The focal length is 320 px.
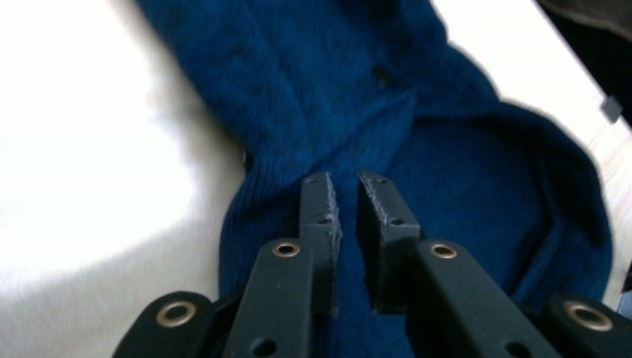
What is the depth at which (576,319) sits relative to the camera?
5.4cm

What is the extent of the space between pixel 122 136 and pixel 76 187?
0.022 m

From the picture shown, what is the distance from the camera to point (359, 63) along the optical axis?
182mm

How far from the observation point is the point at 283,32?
0.160 m

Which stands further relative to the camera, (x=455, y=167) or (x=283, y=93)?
(x=455, y=167)

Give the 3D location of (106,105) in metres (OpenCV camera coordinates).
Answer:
(-0.072, -0.025, 0.110)

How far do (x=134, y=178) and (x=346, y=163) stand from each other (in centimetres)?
8.2

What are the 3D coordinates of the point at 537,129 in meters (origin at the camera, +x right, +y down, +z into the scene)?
(0.139, -0.032, 0.202)

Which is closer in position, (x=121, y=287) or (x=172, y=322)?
(x=172, y=322)

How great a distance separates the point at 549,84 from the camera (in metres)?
0.302

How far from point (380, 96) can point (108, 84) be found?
12.7 cm

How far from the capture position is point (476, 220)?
178 mm

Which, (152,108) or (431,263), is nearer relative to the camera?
(431,263)

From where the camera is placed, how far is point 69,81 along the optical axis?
0.352 ft

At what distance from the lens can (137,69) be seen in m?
0.120

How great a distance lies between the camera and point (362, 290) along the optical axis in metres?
0.113

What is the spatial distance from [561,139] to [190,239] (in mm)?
225

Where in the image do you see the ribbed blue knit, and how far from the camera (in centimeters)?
[418, 96], 19.3 centimeters
